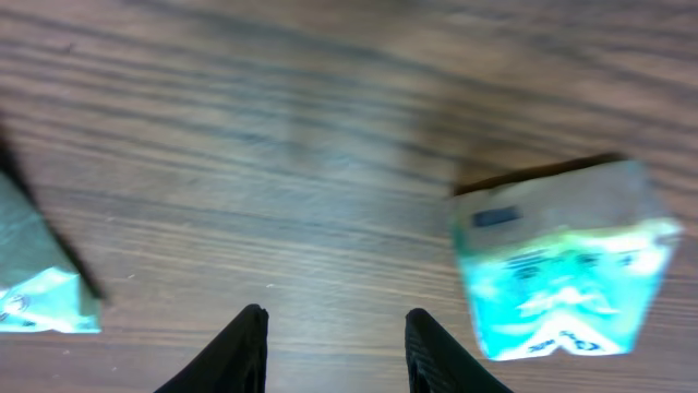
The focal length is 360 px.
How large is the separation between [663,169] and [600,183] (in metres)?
0.021

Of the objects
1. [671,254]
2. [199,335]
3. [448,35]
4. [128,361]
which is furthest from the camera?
[128,361]

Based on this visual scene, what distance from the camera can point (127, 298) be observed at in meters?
0.164

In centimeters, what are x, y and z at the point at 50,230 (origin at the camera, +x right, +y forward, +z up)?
(-11.1, 13.2, -1.4)

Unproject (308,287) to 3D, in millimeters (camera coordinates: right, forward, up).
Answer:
(-16, 152, -40)

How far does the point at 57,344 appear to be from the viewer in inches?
8.03

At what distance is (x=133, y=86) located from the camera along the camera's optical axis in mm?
90

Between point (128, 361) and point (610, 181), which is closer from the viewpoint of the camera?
point (610, 181)

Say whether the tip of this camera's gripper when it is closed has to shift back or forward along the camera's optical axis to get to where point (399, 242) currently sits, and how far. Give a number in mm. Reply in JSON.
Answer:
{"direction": "forward", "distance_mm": 34}

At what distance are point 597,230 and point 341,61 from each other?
3.11 inches

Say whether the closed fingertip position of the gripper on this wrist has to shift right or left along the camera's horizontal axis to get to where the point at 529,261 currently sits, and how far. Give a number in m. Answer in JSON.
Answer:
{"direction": "right", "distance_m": 0.051}

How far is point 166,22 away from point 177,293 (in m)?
0.121

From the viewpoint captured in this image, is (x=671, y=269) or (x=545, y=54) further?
(x=671, y=269)

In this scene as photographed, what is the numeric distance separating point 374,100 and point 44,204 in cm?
12.0

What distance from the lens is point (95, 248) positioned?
138mm

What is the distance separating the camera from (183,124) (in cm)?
9.8

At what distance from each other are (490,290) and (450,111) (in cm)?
5.4

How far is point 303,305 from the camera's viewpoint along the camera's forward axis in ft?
0.533

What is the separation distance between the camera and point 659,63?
82 millimetres

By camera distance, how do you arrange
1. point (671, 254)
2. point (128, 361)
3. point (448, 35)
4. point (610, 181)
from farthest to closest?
point (128, 361)
point (671, 254)
point (610, 181)
point (448, 35)

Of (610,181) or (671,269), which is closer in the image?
(610,181)

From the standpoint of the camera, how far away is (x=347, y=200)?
0.379 feet

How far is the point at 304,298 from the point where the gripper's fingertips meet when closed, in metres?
0.067

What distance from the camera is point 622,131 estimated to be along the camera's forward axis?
9.4cm

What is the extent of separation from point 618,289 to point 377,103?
8.8 cm

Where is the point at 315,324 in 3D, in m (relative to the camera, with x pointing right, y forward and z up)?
(-0.015, 0.175, -0.064)

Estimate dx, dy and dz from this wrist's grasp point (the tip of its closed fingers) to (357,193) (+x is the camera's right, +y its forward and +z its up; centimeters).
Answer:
(0.4, 1.9, 3.5)
